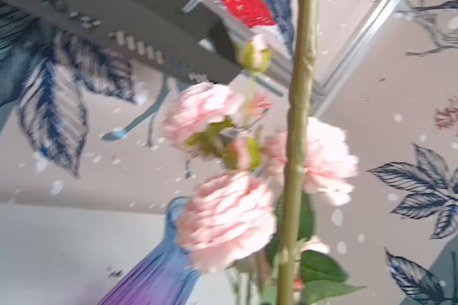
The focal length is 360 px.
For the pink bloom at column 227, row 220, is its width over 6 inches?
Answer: No.
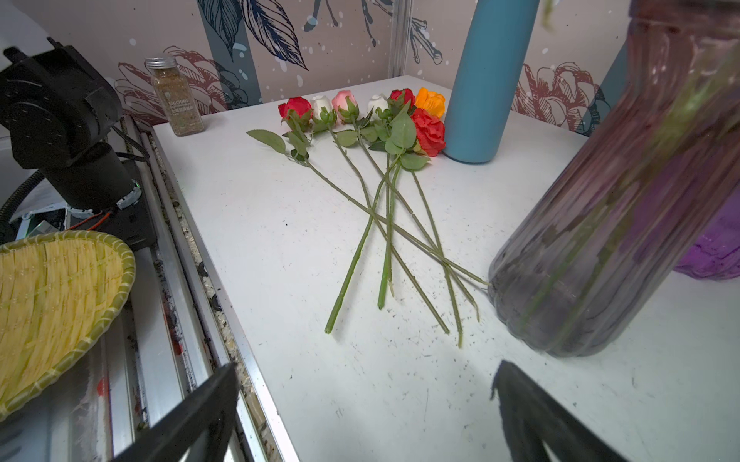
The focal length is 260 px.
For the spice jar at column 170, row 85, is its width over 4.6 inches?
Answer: No.
